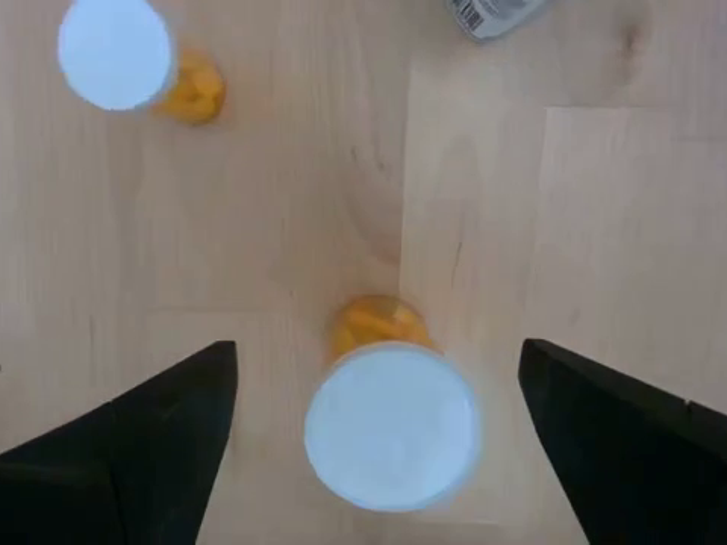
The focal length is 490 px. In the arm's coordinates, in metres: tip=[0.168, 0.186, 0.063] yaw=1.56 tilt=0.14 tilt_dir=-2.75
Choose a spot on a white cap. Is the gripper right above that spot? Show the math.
White cap: pixel (394, 414)
Spot straight below the gripper: (376, 351)
Error right in the picture: about 0.004 m
Error up in the picture: about -0.015 m
Picture right, in the arm's axes = (cos(yaw), sin(yaw)) = (cos(1.56), sin(1.56)) = (0.011, 1.000)
Picture up, in the arm's axes = (-sin(yaw), cos(yaw)) = (-1.000, 0.011)
Move = error right * picture right + error up * picture up = 0.004 * (0.011, 1.000) + (-0.015) * (-1.000, 0.011) = (0.015, 0.004) m
New position = tip + move = (0.168, 0.186) + (0.015, 0.004) = (0.183, 0.190) m
Length of the move = sqrt(0.015^2 + 0.004^2) = 0.016 m
Lined up (within 0.02 m)? 0.016 < 0.02, so yes
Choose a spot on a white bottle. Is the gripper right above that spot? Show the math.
White bottle: pixel (485, 28)
Spot straight below the gripper: (376, 351)
Error right in the picture: about 0.033 m
Error up in the picture: about 0.082 m
Picture right, in the arm's axes = (cos(yaw), sin(yaw)) = (cos(1.56), sin(1.56)) = (0.011, 1.000)
Picture up, in the arm's axes = (-sin(yaw), cos(yaw)) = (-1.000, 0.011)
Move = error right * picture right + error up * picture up = 0.033 * (0.011, 1.000) + 0.082 * (-1.000, 0.011) = (-0.082, 0.034) m
New position = tip + move = (0.168, 0.186) + (-0.082, 0.034) = (0.086, 0.220) m
Length of the move = sqrt((-0.082)^2 + 0.034^2) = 0.089 m
Lined up (within 0.02 m)? 0.089 >= 0.02, so no
